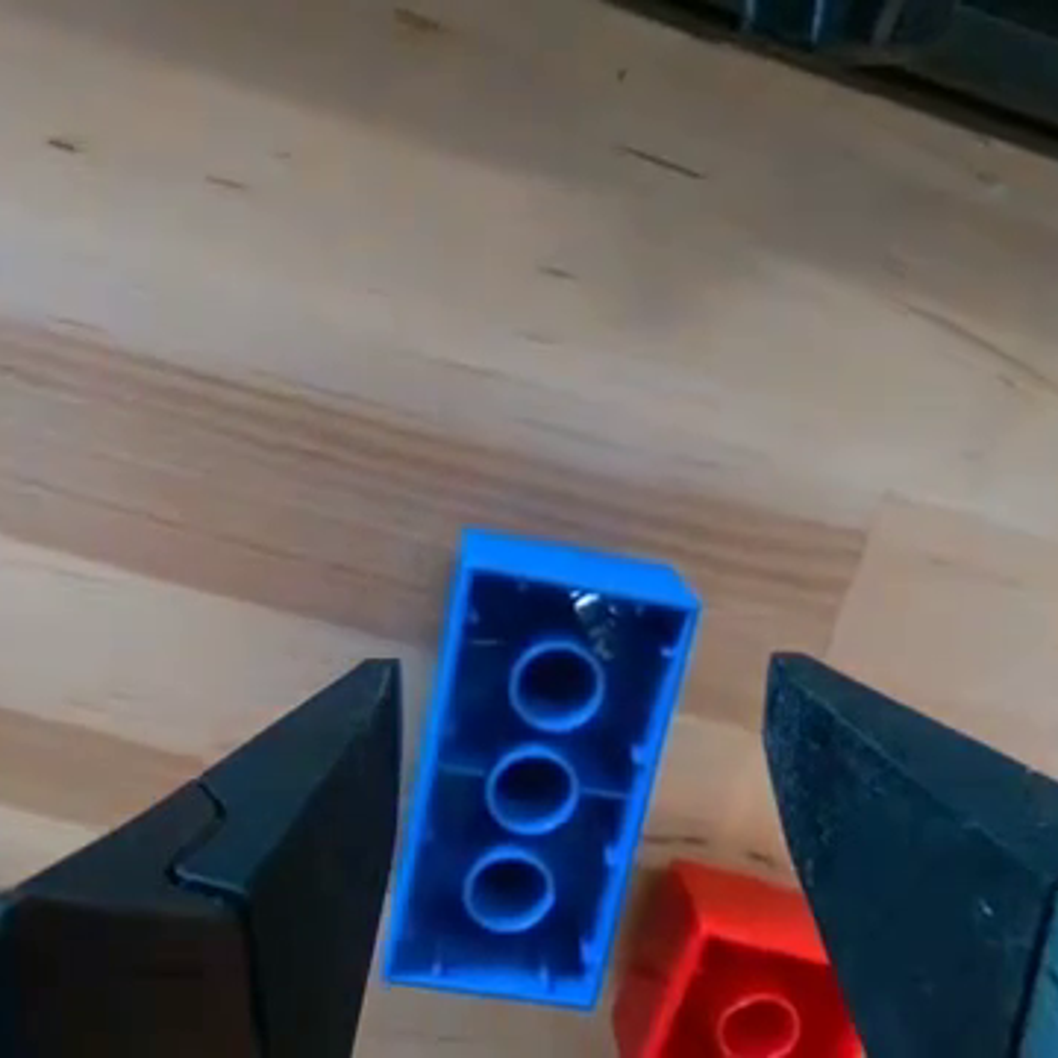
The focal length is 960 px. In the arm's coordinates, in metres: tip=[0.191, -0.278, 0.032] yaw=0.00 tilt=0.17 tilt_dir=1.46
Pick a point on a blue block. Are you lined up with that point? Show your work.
Blue block: pixel (539, 771)
Spot straight below the gripper: (579, 651)
Offset right in the image ≈ -0.005 m
Offset up in the image ≈ -0.017 m
Image right, in the arm's axes = (cos(yaw), sin(yaw)) = (cos(0.00), sin(0.00)) = (1.000, 0.000)
Image up, in the arm's axes = (-sin(yaw), cos(yaw)) = (0.000, 1.000)
Move = offset right · image right + offset up · image up = -0.005 · (1.000, 0.000) + (-0.017) · (0.000, 1.000) = (-0.005, -0.017) m
Goal = tip + move = (0.191, -0.278) + (-0.005, -0.017) = (0.186, -0.295) m
Length of the move = √((-0.005)² + (-0.017)²) = 0.018 m
Lined up (within 0.02 m)? 0.018 < 0.02, so yes
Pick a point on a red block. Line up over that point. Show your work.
Red block: pixel (739, 985)
Spot straight below the gripper: (579, 651)
Offset right in the image ≈ 0.028 m
Offset up in the image ≈ -0.058 m
Image right, in the arm's axes = (cos(yaw), sin(yaw)) = (cos(0.00), sin(0.00)) = (1.000, 0.000)
Image up, in the arm's axes = (-sin(yaw), cos(yaw)) = (0.000, 1.000)
Move = offset right · image right + offset up · image up = 0.028 · (1.000, 0.000) + (-0.058) · (0.000, 1.000) = (0.028, -0.058) m
Goal = tip + move = (0.191, -0.278) + (0.028, -0.058) = (0.219, -0.336) m
Length of the move = √(0.028² + (-0.058)²) = 0.064 m
Lined up already (within 0.02 m)? 0.064 ≥ 0.02, so no
